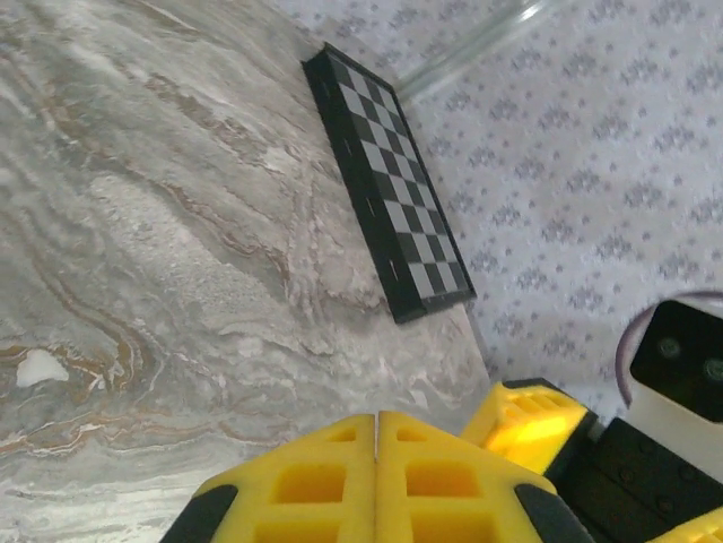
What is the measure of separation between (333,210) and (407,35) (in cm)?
41.8

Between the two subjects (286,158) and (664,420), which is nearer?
(664,420)

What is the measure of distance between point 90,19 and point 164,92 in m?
0.065

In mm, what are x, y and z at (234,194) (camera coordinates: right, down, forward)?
(-112, -66, 373)

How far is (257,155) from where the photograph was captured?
1.373ft

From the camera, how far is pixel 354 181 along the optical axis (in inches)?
20.85

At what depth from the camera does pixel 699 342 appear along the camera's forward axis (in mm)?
180

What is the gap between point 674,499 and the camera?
0.564 ft

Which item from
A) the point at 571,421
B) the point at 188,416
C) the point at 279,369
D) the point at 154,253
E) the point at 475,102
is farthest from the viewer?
the point at 475,102

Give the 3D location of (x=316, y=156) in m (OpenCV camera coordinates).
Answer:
(-0.058, -0.133, 0.510)

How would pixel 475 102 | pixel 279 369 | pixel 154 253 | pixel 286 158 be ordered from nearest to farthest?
pixel 154 253 < pixel 279 369 < pixel 286 158 < pixel 475 102

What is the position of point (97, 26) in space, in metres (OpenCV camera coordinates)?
(-0.198, -0.180, 0.322)

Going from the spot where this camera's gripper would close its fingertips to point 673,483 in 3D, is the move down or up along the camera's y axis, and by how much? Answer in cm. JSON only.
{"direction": "down", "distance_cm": 4.9}

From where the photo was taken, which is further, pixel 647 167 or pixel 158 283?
pixel 647 167

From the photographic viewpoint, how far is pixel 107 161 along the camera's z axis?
287 mm

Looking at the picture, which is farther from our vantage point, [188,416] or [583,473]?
[188,416]

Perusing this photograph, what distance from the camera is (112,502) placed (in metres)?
0.217

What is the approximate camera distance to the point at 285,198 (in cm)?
42.9

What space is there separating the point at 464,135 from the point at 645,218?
327 mm

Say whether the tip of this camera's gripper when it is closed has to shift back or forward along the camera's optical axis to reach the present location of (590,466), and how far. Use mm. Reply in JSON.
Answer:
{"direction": "forward", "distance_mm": 103}

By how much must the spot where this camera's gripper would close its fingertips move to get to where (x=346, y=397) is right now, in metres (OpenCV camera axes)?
(-0.020, 0.075, 0.298)

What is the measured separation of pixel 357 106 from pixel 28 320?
0.437 meters

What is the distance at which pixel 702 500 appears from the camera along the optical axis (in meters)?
0.167

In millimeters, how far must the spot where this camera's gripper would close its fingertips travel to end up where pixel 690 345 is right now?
161

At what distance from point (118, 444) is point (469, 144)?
72.3cm

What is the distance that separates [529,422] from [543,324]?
607mm

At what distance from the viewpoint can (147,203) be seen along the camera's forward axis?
30.0 centimetres
